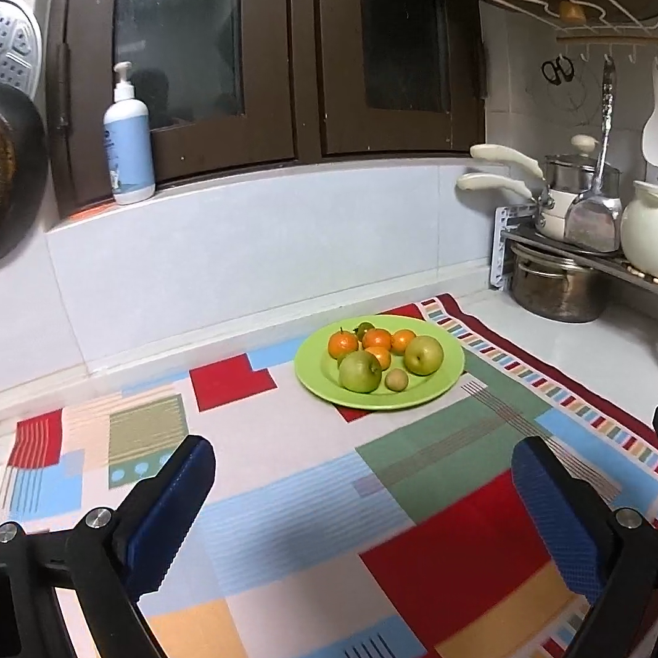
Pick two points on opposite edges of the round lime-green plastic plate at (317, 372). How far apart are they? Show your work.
Real span ~ 22.0 cm
Edges: (294, 362), (464, 362)
Span in the image = 464 - 294 = 170 px
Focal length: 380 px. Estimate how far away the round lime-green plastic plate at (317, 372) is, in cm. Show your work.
Distance = focal length * real span / span in the image = 380 * 22.0 / 170 = 49.2 cm
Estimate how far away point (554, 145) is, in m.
0.612
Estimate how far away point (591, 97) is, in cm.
50.0
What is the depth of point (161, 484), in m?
0.082
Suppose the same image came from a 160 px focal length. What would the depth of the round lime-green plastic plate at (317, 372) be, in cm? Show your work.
Distance = focal length * real span / span in the image = 160 * 22.0 / 170 = 20.7 cm
